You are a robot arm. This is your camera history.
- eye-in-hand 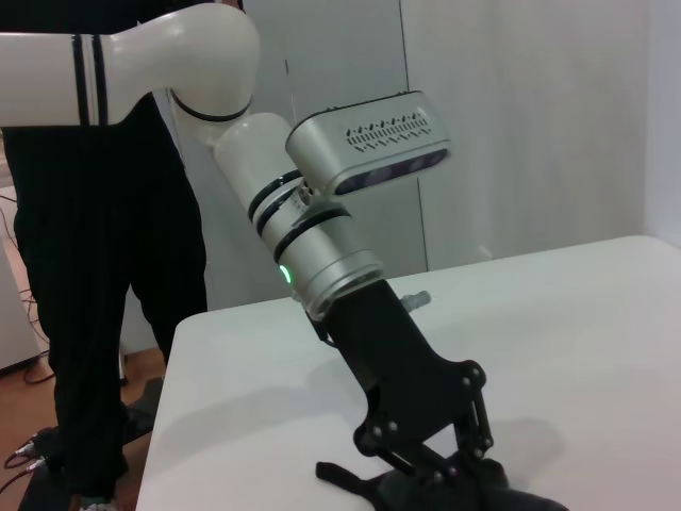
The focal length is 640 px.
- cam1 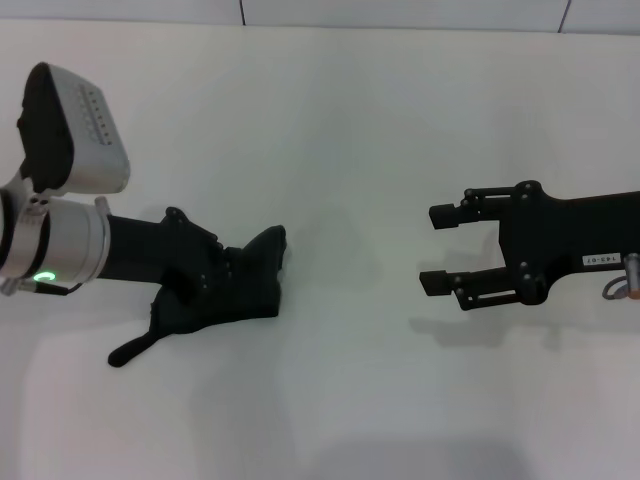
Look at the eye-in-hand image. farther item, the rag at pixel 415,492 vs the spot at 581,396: The spot at 581,396
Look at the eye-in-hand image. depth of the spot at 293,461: 48 cm
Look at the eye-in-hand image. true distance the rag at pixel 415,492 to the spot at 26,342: 216 cm
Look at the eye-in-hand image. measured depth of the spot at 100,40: 41 cm
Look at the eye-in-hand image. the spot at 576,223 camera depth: 124 cm
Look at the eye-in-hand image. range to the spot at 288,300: 75 cm
